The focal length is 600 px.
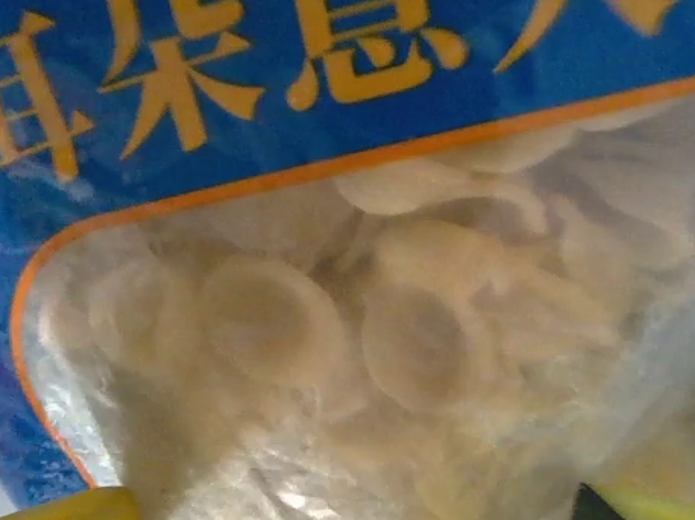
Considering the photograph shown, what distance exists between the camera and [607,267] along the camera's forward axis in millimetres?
75

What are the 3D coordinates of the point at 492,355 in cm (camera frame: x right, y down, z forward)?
(1.9, 1.3, 8.0)

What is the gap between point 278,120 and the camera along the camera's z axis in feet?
0.204

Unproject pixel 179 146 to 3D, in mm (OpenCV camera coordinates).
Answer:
(-18, -12, 63)

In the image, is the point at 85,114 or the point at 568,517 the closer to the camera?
the point at 85,114

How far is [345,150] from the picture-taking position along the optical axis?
0.064 m

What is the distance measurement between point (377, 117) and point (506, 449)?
0.171 feet

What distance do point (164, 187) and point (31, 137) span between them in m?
0.015

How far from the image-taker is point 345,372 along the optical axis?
3.16 inches

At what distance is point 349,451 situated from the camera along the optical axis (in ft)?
0.269

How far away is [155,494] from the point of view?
8.4 centimetres

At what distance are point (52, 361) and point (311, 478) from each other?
39mm

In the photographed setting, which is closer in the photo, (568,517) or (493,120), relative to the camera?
(493,120)

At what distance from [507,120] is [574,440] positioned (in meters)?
0.050

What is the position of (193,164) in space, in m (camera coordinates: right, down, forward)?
(-0.016, -0.010, 0.064)

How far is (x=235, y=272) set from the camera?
7.7cm

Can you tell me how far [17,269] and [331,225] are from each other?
0.039 metres

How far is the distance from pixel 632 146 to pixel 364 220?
0.033 m

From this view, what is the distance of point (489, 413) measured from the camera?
0.082 meters

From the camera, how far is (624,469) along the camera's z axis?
0.091 metres

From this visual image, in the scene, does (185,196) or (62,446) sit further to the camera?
(62,446)
